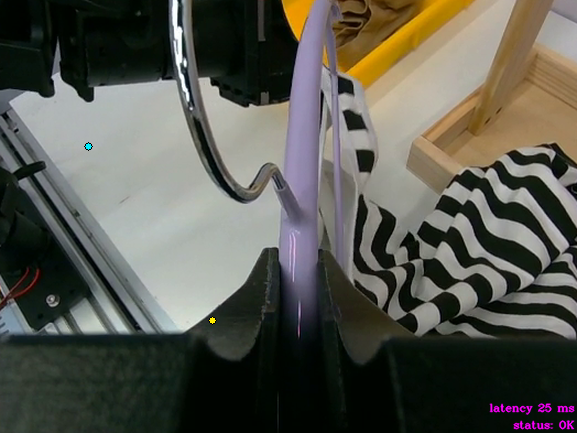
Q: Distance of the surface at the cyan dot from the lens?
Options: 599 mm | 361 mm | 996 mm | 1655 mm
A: 599 mm
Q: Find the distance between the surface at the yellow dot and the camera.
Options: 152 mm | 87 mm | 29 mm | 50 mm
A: 87 mm
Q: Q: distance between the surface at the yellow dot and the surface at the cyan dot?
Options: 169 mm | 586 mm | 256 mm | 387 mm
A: 586 mm
